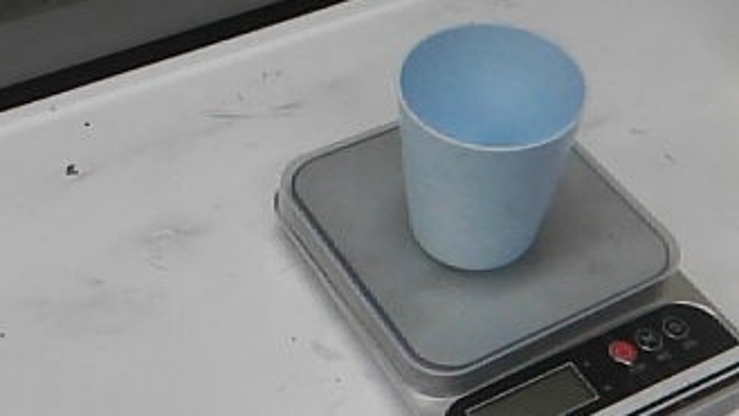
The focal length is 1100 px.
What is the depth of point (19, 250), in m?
0.533
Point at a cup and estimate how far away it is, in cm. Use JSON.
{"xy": [490, 97], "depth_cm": 47.0}
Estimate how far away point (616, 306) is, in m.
0.481
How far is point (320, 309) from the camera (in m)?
0.516
